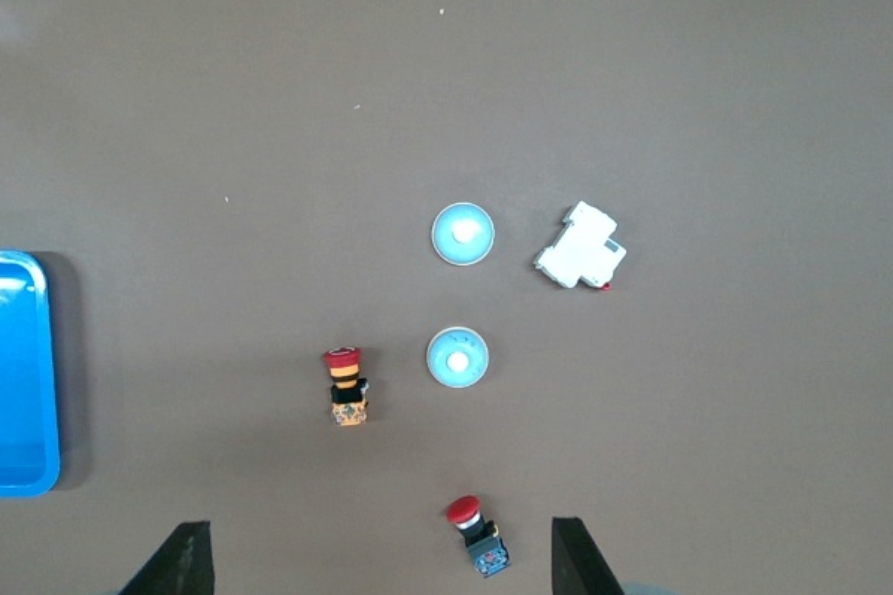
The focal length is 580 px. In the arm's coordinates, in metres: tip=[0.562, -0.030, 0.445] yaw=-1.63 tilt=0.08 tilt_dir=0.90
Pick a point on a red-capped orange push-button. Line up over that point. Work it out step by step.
Red-capped orange push-button: pixel (346, 385)
Spot straight below the gripper: (433, 349)
Error right in the image ≈ -0.089 m
Error up in the image ≈ -0.036 m
Image right, in the arm's axes = (cos(yaw), sin(yaw)) = (cos(-1.63), sin(-1.63)) = (-0.059, -0.998)
Image up, in the arm's axes = (-sin(yaw), cos(yaw)) = (0.998, -0.059)
Move = error right × image right + error up × image up = -0.089 × (-0.059, -0.998) + (-0.036) × (0.998, -0.059) = (-0.031, 0.091) m
Target = tip + move = (0.562, -0.030) + (-0.031, 0.091) = (0.531, 0.061) m
Length of the move = √((-0.031)² + 0.091²) = 0.096 m
Already lined up (within 0.02 m)? 0.096 ≥ 0.02, so no
